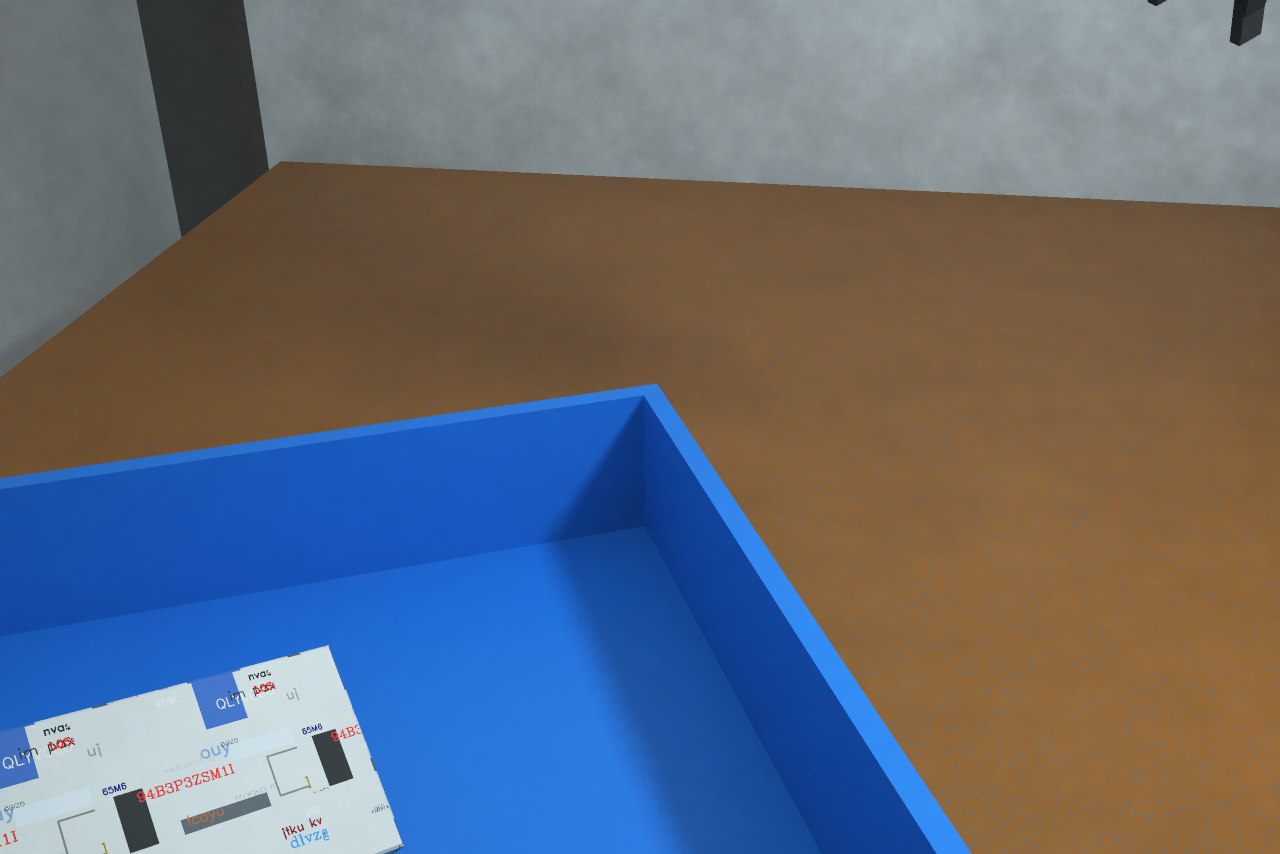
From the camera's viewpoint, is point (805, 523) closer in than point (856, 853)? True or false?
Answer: false
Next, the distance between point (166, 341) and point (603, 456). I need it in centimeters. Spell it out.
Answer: thirty-six centimetres
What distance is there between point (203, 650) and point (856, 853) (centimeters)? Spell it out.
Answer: twenty-nine centimetres
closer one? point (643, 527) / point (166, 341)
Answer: point (643, 527)
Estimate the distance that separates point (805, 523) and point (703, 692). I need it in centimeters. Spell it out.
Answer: fourteen centimetres
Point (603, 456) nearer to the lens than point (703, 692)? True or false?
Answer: false
